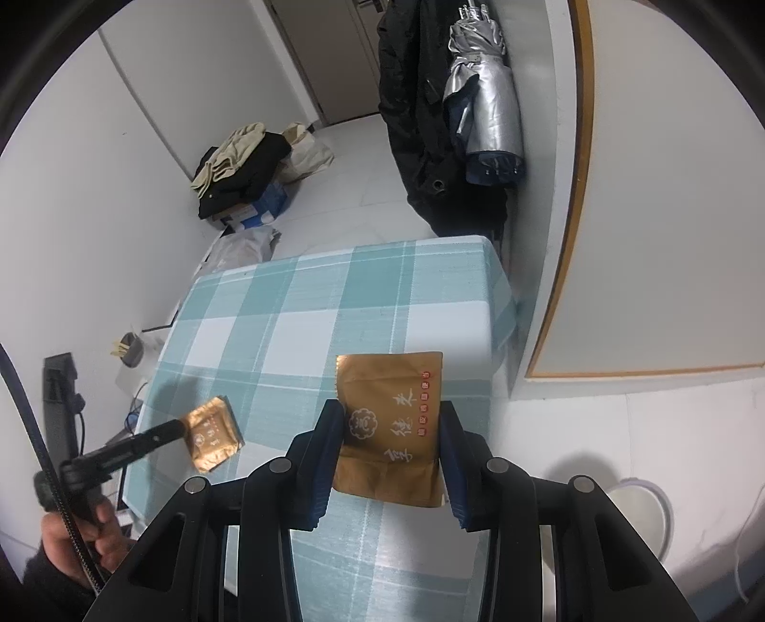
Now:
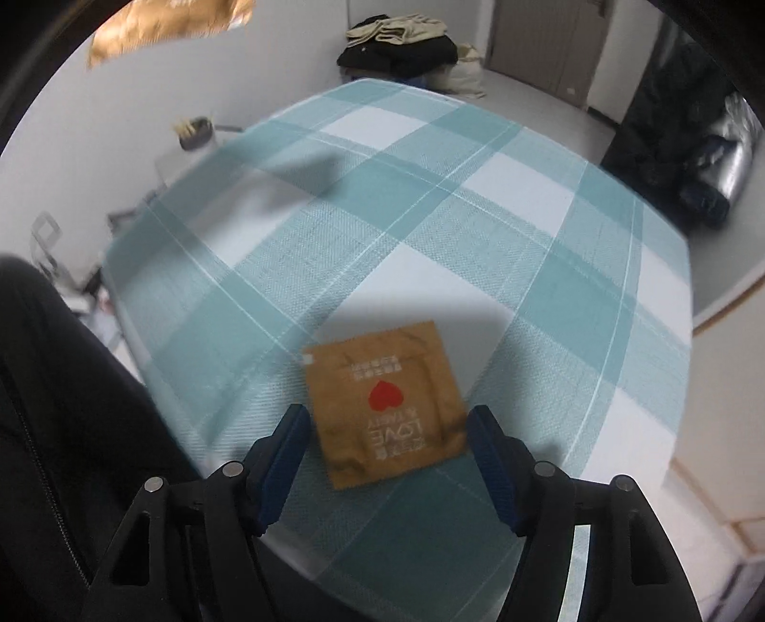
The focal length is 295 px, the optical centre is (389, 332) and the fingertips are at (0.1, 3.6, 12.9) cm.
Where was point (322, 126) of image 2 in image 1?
[186, 357]
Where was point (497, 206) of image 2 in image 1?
[283, 377]
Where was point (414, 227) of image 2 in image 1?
[245, 426]
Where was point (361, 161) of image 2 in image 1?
[210, 385]
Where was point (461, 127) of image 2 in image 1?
[255, 304]
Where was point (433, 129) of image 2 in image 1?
[240, 321]
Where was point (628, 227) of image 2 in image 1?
[393, 300]
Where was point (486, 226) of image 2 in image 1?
[280, 399]
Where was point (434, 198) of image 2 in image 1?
[250, 396]
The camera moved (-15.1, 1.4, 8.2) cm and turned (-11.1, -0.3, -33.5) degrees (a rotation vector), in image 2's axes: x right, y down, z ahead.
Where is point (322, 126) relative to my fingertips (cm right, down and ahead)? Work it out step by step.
In image 1: (186, 357)
Lens distortion: too large to triangulate
Depth: about 20.5 cm
Right of the camera: about -5.8 cm
Down from the camera: about -17.8 cm
Offset = (right, down, depth) - fingertips = (-5.8, -17.8, 20.5) - (0.1, 3.6, 12.9) = (-5.9, -21.4, 7.6) cm
Between the fingers? no
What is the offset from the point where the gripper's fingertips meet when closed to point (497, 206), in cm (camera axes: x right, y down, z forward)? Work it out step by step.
In image 1: (283, 377)
Lens distortion: too large to triangulate
Depth: about 16.1 cm
Right of the camera: about 6.6 cm
Down from the camera: about -7.7 cm
Offset = (right, down, depth) - fingertips = (6.6, -7.7, 16.1) - (0.1, 3.6, 12.9) = (6.5, -11.3, 3.2) cm
Between the fingers? no
